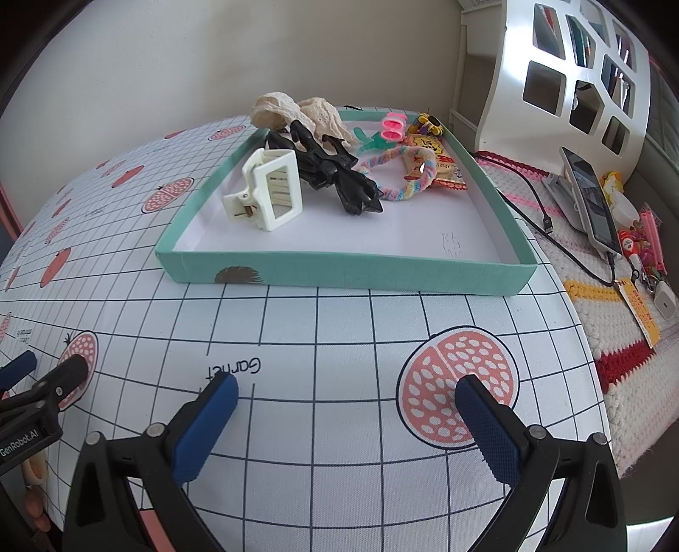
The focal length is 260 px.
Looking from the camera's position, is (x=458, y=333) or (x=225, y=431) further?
(x=458, y=333)

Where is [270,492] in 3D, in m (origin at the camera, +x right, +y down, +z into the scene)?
(-0.032, 0.083, 0.086)

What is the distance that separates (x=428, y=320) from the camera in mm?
138

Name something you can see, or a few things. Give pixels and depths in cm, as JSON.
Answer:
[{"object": "shallow teal tray", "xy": [296, 271], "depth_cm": 13.7}]

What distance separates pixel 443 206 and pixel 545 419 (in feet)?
0.581

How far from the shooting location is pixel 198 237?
0.174 m

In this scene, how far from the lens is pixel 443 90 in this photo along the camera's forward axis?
0.432 metres

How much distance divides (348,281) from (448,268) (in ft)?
0.179

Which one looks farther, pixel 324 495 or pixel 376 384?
pixel 376 384

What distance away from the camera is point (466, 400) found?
0.309 feet

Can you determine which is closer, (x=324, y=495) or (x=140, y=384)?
(x=324, y=495)

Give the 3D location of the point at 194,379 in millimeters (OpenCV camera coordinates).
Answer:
(-78, 42, 116)

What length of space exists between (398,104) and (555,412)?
0.643 m

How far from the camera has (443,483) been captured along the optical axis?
88mm

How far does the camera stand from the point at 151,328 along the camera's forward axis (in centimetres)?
13.2

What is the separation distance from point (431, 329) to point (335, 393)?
0.061 metres

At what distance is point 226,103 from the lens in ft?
1.503

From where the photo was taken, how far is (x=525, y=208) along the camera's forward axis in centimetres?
23.0
